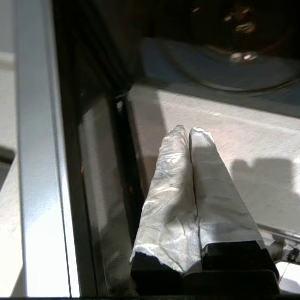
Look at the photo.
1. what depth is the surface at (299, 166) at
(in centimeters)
41.5 centimeters.
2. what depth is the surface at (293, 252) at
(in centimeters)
38.5 centimeters.
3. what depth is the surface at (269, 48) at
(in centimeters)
45.0 centimeters.
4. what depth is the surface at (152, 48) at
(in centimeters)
49.7 centimeters.
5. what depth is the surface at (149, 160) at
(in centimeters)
46.6 centimeters.
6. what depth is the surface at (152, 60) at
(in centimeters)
49.3 centimeters.
